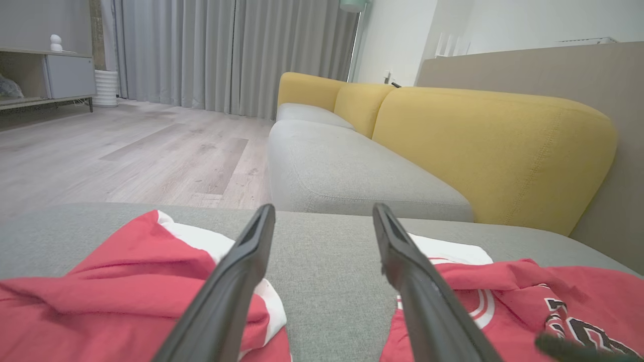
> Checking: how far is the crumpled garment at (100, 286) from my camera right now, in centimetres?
approx. 14.9 cm
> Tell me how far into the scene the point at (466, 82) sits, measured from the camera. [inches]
approx. 51.4 in
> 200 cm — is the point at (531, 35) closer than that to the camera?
yep
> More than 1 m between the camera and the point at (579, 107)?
nope
